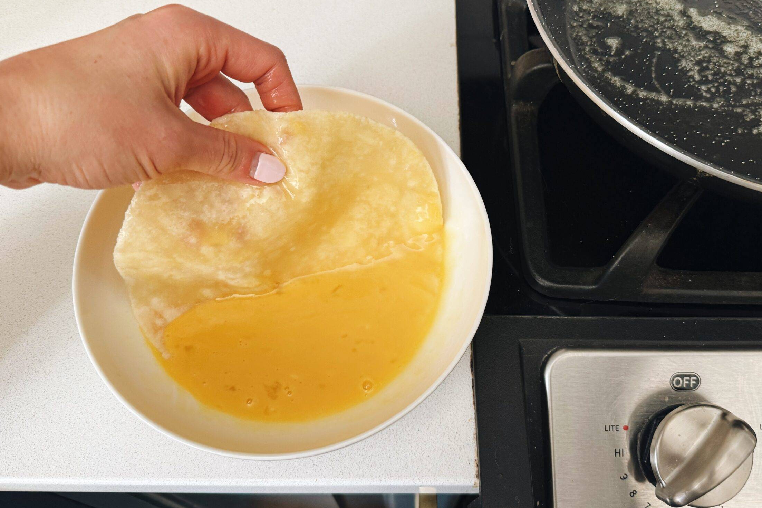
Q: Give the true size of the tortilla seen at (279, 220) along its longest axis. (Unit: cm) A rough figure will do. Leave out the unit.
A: 16
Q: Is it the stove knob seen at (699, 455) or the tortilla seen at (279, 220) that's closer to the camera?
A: stove knob
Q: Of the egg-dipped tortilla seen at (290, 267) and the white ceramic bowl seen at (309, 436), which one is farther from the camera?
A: egg-dipped tortilla
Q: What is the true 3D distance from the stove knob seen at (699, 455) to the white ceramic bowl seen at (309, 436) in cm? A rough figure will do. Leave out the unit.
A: 17
